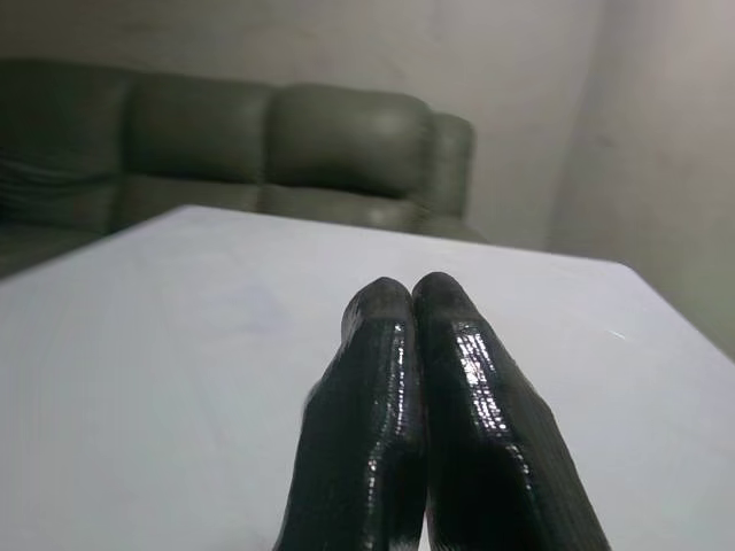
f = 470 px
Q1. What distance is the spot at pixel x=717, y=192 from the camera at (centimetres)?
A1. Around 85.2 centimetres.

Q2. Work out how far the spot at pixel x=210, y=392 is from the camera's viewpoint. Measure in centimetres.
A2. Around 33.4 centimetres.

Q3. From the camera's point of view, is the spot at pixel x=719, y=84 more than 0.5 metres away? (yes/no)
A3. Yes.

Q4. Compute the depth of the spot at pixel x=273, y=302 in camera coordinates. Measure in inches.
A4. Around 18.8 inches.

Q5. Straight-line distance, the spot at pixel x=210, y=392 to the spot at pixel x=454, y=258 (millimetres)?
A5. Around 544 millimetres.

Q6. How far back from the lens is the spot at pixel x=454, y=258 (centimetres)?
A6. Around 79.9 centimetres.

